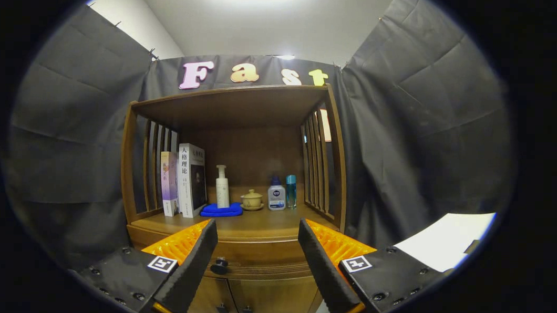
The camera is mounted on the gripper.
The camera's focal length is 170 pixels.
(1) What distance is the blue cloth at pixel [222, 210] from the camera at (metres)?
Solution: 0.508 m
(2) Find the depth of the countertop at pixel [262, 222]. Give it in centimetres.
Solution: 45.4 cm
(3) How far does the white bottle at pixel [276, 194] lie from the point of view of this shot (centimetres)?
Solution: 58.9 cm
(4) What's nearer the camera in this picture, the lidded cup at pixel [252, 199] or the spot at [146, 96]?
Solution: The lidded cup at pixel [252, 199]
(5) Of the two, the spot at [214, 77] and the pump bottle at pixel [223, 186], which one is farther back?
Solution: The spot at [214, 77]
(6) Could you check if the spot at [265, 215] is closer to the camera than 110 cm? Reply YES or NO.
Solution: YES
